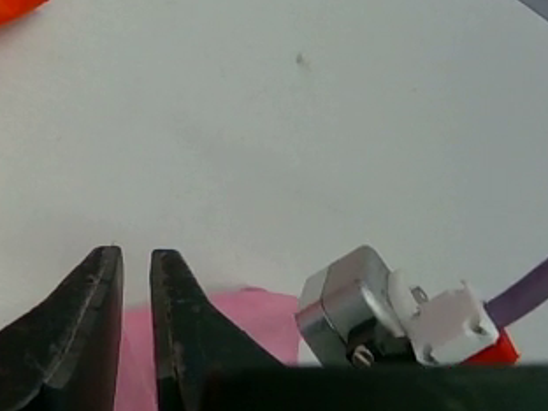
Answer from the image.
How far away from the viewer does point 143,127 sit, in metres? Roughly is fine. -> Close to 0.50 metres.
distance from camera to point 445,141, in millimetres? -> I'd say 707 millimetres.
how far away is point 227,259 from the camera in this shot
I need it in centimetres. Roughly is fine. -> Roughly 52 centimetres from the viewpoint.
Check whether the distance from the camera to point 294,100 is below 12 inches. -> Nope
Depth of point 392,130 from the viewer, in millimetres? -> Point 392,130 sits about 664 millimetres away.
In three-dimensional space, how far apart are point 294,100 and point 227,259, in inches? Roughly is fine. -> Around 6 inches.
